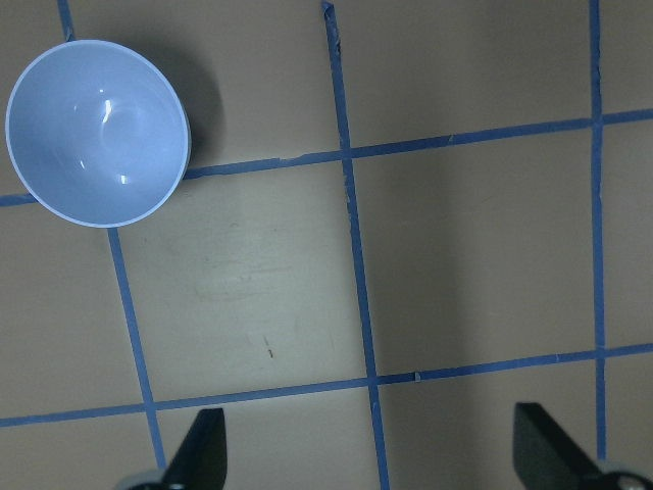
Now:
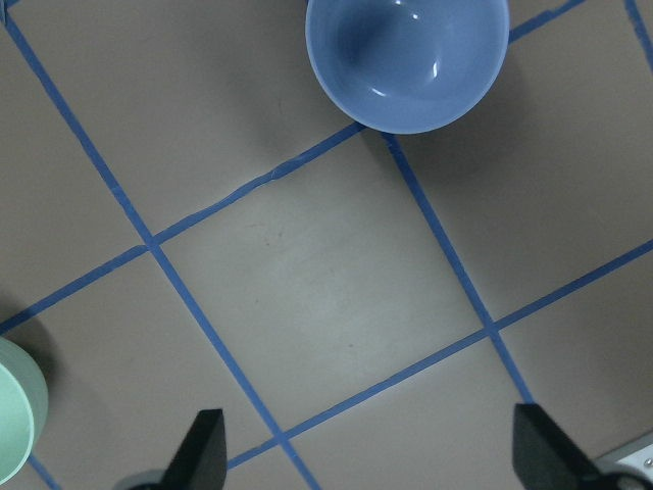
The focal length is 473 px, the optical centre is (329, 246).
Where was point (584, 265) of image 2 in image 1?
[245, 384]
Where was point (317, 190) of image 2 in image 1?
[28, 231]
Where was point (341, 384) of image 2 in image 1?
[2, 403]
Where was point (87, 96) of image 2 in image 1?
out of view
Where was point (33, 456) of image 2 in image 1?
out of view
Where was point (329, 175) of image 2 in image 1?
[42, 222]
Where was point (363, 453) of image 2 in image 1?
[6, 469]
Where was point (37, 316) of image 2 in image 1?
out of view
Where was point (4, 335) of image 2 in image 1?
out of view
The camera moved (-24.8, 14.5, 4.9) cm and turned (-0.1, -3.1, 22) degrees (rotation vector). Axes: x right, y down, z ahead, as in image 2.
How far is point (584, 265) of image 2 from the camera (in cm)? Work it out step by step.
Match in image 1: (245, 384)
Lens distortion: small
With the camera's turn undone = (245, 384) rotated by (0.1, 3.1, -22) degrees = (328, 399)
Parallax in x = 328 − 584 = -256 px
Pixels from centre = 328 − 329 = -1 px
Depth = (focal length × move right − pixels from centre × move ahead) / parallax = (473 × (-24.8) − (-1) × 4.9) / (-256) = (-11730.4 − (-4.9)) / (-256) = -11725.5 / (-256) = 45.8 cm
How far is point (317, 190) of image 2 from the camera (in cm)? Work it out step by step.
Match in image 1: (28, 231)
Lens distortion: small
With the camera's turn undone = (28, 231) rotated by (0.1, 3.1, -22) degrees = (78, 336)
Parallax in x = 78 − 317 = -239 px
Pixels from centre = 78 − 329 = -251 px
Depth = (focal length × move right − pixels from centre × move ahead) / parallax = (473 × (-24.8) − (-251) × 4.9) / (-239) = (-11730.4 − (-1229.9)) / (-239) = -10500.5 / (-239) = 43.9 cm
